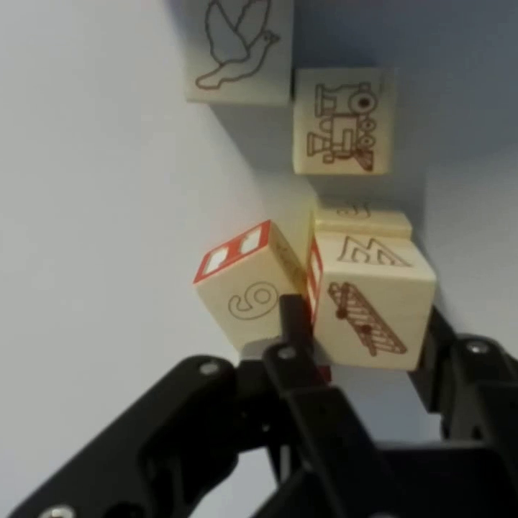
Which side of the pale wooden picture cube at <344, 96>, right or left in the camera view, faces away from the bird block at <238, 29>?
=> right
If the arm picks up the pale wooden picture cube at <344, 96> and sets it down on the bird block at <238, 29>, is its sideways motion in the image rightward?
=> no
